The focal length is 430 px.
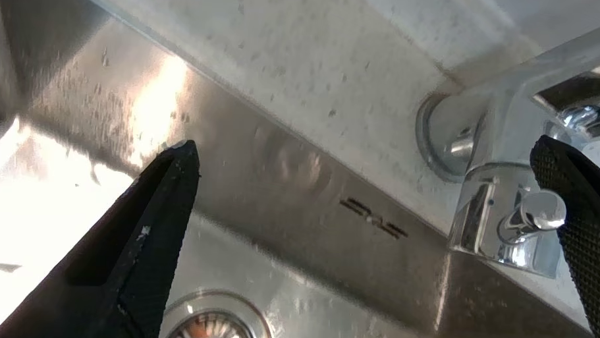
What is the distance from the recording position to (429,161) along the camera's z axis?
0.236 metres

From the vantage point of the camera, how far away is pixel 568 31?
0.224m

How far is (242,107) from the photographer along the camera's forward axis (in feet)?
0.723

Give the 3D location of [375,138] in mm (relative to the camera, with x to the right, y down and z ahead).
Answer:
(42, -17, 234)

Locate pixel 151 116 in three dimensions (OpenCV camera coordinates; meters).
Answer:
(-0.090, -0.032, 0.266)

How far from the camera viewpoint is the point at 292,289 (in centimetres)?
41.8

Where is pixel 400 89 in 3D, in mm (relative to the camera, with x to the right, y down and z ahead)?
(59, -46, 245)

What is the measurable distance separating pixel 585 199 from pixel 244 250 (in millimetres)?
347

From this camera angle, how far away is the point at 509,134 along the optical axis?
168 millimetres

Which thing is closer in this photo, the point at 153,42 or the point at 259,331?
the point at 153,42

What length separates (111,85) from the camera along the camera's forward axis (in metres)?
0.252

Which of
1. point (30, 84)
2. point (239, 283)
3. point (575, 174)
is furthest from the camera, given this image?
point (239, 283)

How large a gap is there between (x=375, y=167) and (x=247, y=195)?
11.8cm

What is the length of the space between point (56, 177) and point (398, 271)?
277 millimetres

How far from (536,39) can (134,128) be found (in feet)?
0.837

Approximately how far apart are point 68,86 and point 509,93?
25.3 centimetres

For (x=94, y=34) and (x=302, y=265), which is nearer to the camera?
(x=94, y=34)

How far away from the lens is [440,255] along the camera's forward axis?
0.281m

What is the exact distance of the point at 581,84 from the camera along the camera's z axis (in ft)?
0.494

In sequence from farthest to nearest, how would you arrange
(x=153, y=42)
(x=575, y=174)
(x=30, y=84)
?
(x=30, y=84) > (x=153, y=42) > (x=575, y=174)

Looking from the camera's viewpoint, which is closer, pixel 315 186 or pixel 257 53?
pixel 257 53

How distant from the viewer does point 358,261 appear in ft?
1.121
